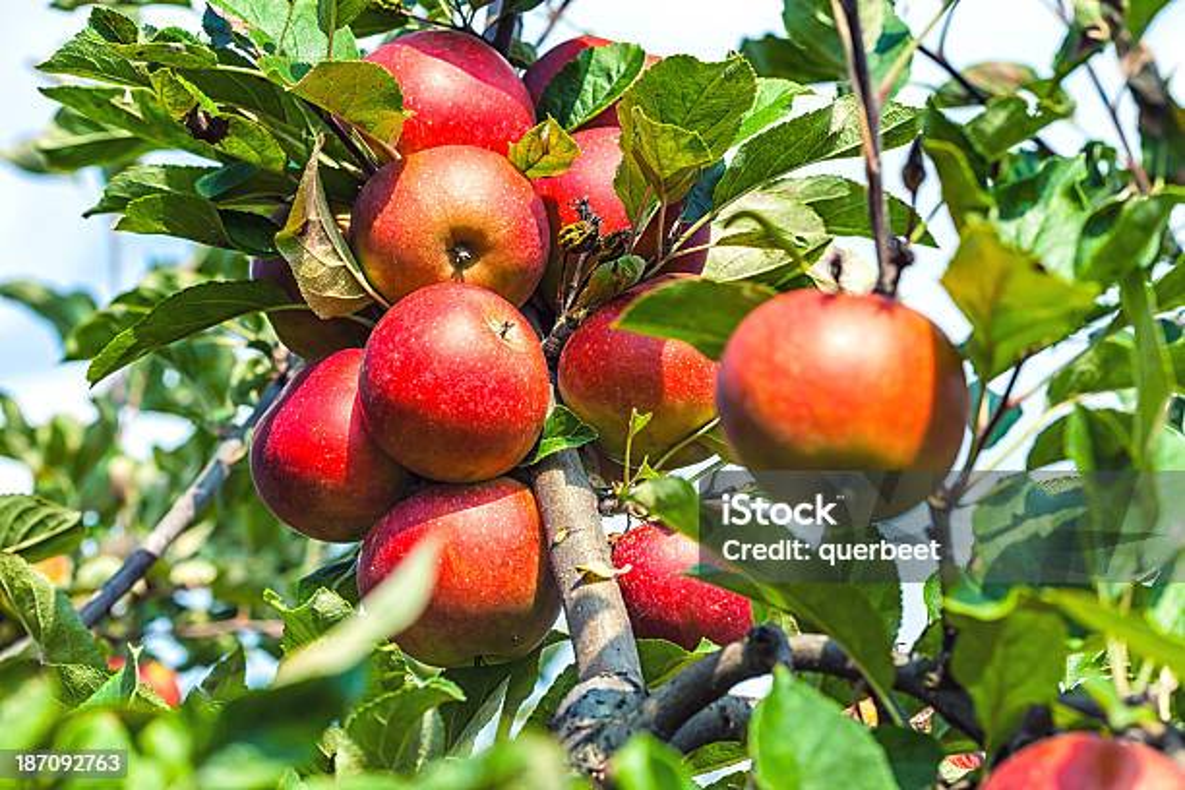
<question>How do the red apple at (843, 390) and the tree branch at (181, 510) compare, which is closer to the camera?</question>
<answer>The red apple is nearer the lens.</answer>
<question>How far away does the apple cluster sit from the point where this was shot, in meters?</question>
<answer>It's 0.784 m away.</answer>
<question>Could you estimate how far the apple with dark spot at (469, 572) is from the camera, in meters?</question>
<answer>0.800 m, roughly.</answer>
